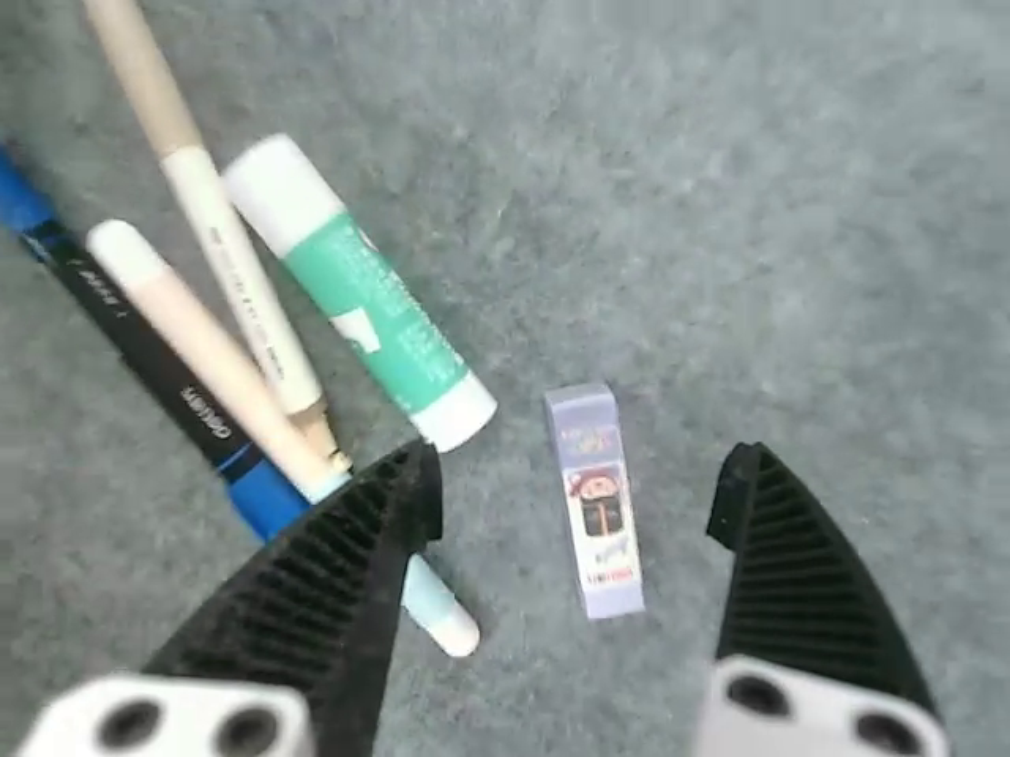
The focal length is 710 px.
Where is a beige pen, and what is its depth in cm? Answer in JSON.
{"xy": [212, 204], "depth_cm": 16.5}
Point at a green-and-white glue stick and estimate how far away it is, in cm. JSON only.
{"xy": [278, 190], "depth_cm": 16.1}
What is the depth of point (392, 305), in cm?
16.5
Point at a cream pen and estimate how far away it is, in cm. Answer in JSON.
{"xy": [117, 245], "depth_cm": 16.7}
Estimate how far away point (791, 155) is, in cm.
17.8
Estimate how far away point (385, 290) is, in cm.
16.4
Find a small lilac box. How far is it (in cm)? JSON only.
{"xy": [579, 410], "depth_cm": 17.5}
